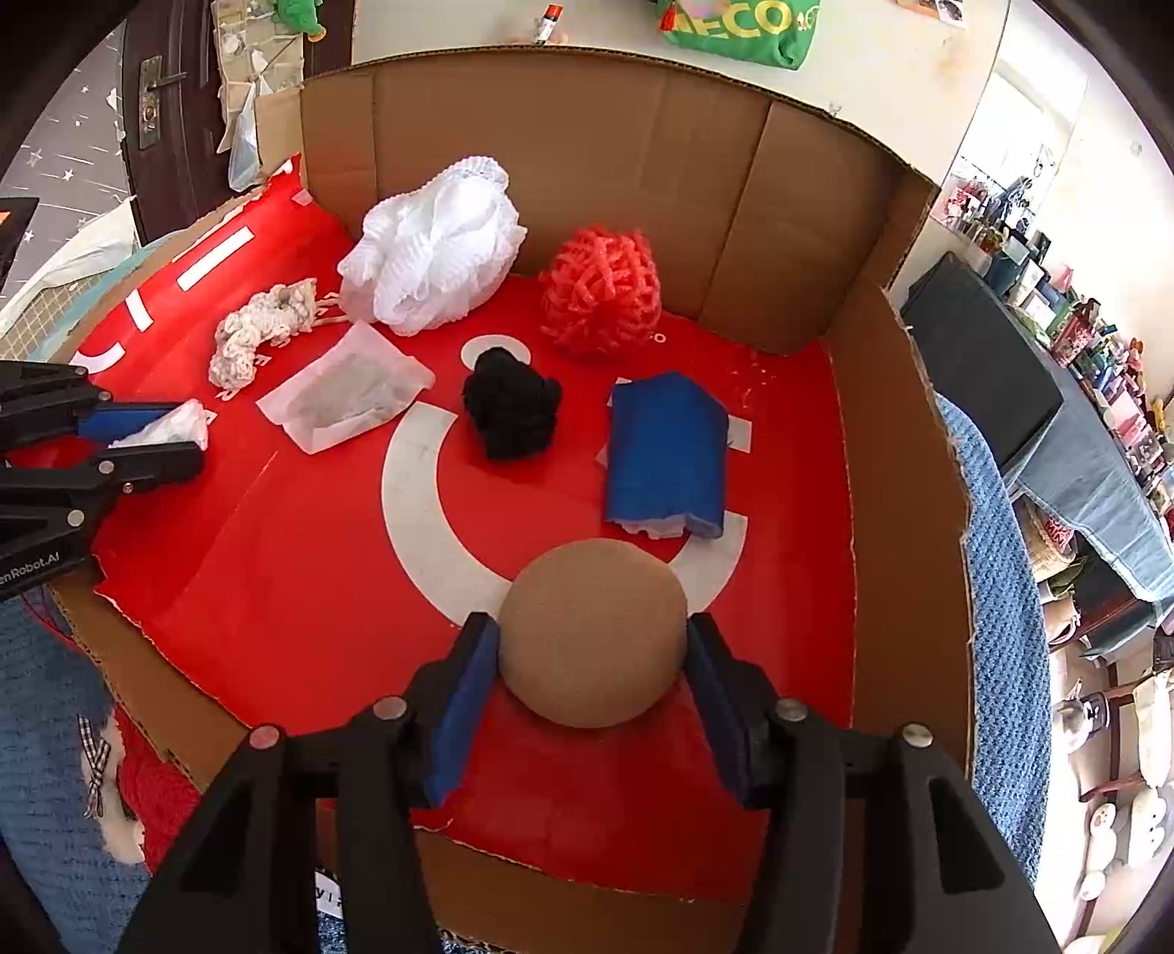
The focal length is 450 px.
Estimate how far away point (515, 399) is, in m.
0.146
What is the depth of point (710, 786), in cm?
10.7
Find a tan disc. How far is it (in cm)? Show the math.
Location: (593, 621)
Endpoints: (592, 539), (592, 727)
Size in pixels = 727 - 539 = 188 px
Real size ≈ 5.2 cm
Distance = focal length · real size / size in pixels = 450 · 5.2 / 188 = 12.4 cm
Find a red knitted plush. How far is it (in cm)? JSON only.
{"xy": [601, 286], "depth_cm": 15.6}
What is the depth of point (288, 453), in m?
0.146
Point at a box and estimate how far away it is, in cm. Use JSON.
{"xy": [780, 220], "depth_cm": 16.7}
